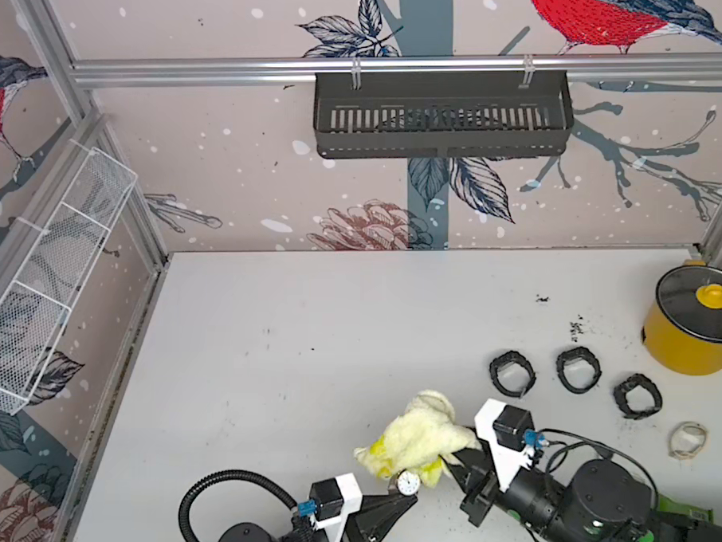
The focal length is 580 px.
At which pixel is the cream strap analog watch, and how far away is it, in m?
(685, 438), 0.959 m
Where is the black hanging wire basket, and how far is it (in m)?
(426, 113), 1.079 m
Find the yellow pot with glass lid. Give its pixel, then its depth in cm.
(700, 314), 97.5 cm
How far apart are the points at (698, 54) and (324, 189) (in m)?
0.696
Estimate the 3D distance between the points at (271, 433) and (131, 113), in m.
0.614
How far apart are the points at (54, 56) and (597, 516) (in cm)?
99.6
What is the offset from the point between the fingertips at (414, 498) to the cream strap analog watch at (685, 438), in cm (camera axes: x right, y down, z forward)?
45.4, -0.6, 27.4
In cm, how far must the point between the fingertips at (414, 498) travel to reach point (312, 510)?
14.5
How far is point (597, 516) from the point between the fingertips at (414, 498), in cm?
24.9
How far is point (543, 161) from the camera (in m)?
1.120
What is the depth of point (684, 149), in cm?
108.7
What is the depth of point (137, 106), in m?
1.014
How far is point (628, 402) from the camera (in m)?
0.974
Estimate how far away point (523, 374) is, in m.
1.037
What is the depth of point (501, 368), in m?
1.021
